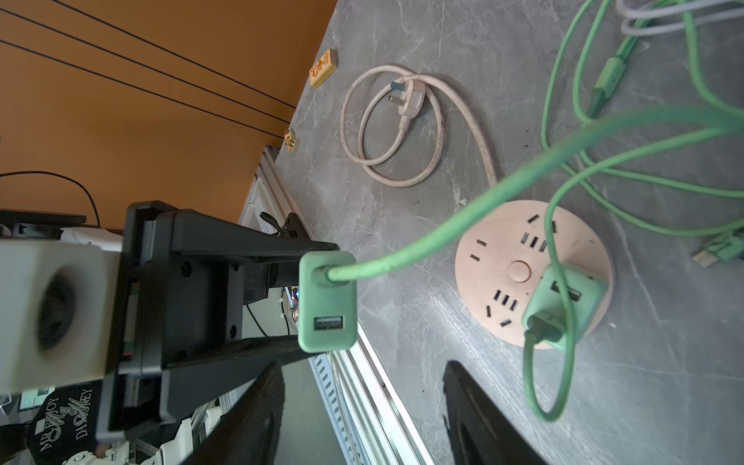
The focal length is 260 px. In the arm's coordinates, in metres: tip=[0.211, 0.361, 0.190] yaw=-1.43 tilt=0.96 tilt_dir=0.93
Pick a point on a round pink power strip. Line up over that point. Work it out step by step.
Round pink power strip: at (502, 259)
Going straight down, the gripper lands at: (505, 322)
Error right in the image: about 0.001 m
Error up in the image: about 0.044 m
Image right, in the arm's axes = (cos(yaw), sin(yaw)) = (cos(-1.43), sin(-1.43)) = (0.140, -0.990)
Image up, in the arm's axes = (-sin(yaw), cos(yaw)) = (0.990, 0.140)
Move = error right * image right + error up * image up = 0.001 * (0.140, -0.990) + 0.044 * (0.990, 0.140) = (0.044, 0.005) m
Target = tip + move = (0.211, 0.361) + (0.044, 0.005) = (0.255, 0.366) m
Distance to move = sqrt(0.044^2 + 0.005^2) = 0.044 m
Lined up already (within 0.02 m)? 0.044 >= 0.02, so no
